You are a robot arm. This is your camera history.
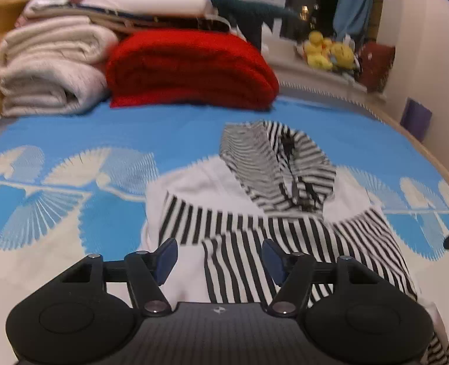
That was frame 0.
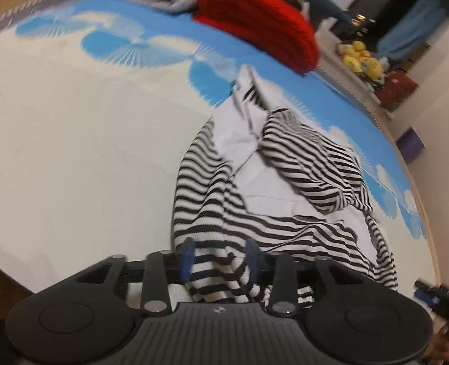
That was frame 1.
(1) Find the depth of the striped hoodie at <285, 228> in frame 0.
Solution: About 12.9 in
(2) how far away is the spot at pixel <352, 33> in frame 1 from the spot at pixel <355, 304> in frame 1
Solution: About 101.9 in
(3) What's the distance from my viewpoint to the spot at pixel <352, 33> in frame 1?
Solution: About 62.9 in
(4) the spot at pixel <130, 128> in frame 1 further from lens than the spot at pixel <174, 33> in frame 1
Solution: No
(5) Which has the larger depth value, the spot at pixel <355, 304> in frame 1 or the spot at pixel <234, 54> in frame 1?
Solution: The spot at pixel <234, 54> in frame 1
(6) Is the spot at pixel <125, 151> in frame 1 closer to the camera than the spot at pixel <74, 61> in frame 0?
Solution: Yes
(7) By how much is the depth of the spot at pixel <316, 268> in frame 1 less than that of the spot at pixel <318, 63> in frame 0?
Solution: 39.0 in
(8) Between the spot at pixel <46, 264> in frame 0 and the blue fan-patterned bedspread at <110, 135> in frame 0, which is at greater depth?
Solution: The blue fan-patterned bedspread at <110, 135> in frame 0
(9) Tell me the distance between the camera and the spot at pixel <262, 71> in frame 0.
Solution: About 25.3 in
